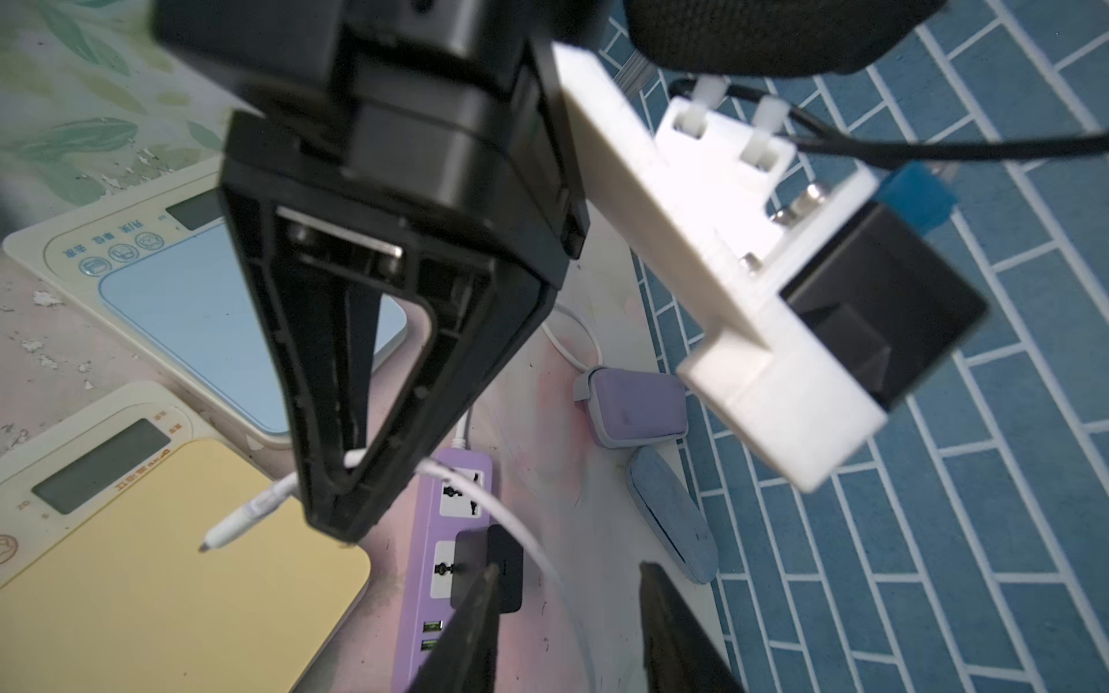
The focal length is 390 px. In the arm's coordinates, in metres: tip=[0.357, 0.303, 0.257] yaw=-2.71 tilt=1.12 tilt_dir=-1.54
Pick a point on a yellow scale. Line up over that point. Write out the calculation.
Yellow scale: pixel (149, 569)
Going straight down, the gripper lands at: (346, 587)
Gap right in the image ~ -0.092 m
Gap up in the image ~ 0.006 m
Image right, in the arm's axes = (cos(yaw), sin(yaw)) = (cos(-2.71), sin(-2.71)) = (-0.908, -0.418)
Image up, in the arm's axes = (-sin(yaw), cos(yaw)) = (0.418, -0.908)
Move = gap right * image right + gap up * image up = -0.092 * (-0.908, -0.418) + 0.006 * (0.418, -0.908) = (0.086, 0.033) m
New position = tip + move = (0.357, 0.303) + (0.086, 0.033) = (0.443, 0.336) m
Length of the move = sqrt(0.086**2 + 0.033**2) = 0.092 m
Lined up before moving (within 0.02 m)? 0.092 >= 0.02, so no
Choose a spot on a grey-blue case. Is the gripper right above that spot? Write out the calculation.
Grey-blue case: pixel (672, 521)
Going straight down, the gripper lands at: (346, 587)
Gap right in the image ~ 0.321 m
Gap up in the image ~ 0.066 m
Image right, in the arm's axes = (cos(yaw), sin(yaw)) = (cos(-2.71), sin(-2.71)) = (-0.908, -0.418)
Image up, in the arm's axes = (-sin(yaw), cos(yaw)) = (0.418, -0.908)
Move = gap right * image right + gap up * image up = 0.321 * (-0.908, -0.418) + 0.066 * (0.418, -0.908) = (-0.264, -0.194) m
New position = tip + move = (0.357, 0.303) + (-0.264, -0.194) = (0.093, 0.109) m
Length of the move = sqrt((-0.264)**2 + (-0.194)**2) = 0.328 m
Lined up (within 0.02 m)? 0.328 >= 0.02, so no
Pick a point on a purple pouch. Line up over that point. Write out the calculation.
Purple pouch: pixel (636, 407)
Going straight down, the gripper lands at: (346, 587)
Gap right in the image ~ 0.266 m
Gap up in the image ~ 0.175 m
Image right, in the arm's axes = (cos(yaw), sin(yaw)) = (cos(-2.71), sin(-2.71)) = (-0.908, -0.418)
Image up, in the arm's axes = (-sin(yaw), cos(yaw)) = (0.418, -0.908)
Move = gap right * image right + gap up * image up = 0.266 * (-0.908, -0.418) + 0.175 * (0.418, -0.908) = (-0.168, -0.270) m
New position = tip + move = (0.357, 0.303) + (-0.168, -0.270) = (0.189, 0.033) m
Length of the move = sqrt((-0.168)**2 + (-0.270)**2) = 0.318 m
Lined up before moving (within 0.02 m)? 0.318 >= 0.02, so no
